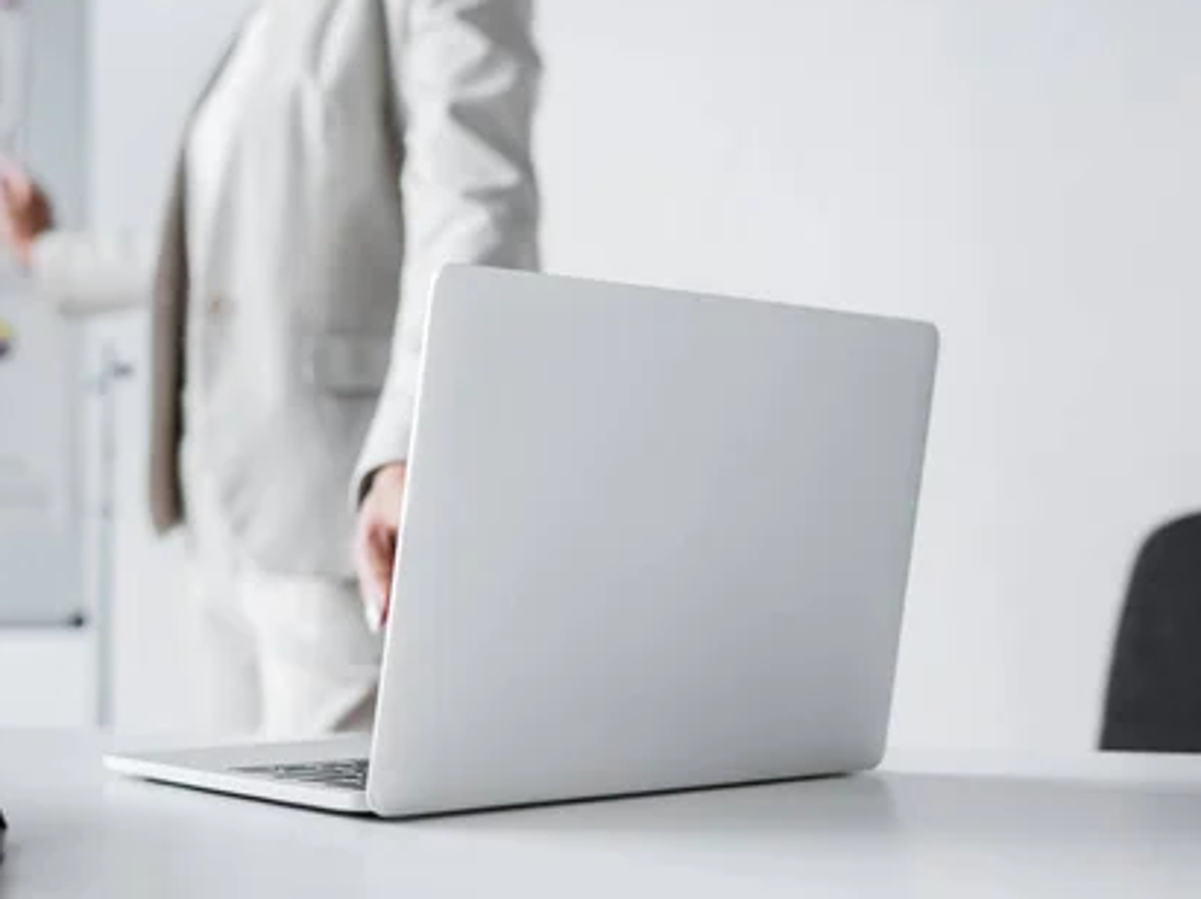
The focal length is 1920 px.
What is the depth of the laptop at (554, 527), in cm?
77.2
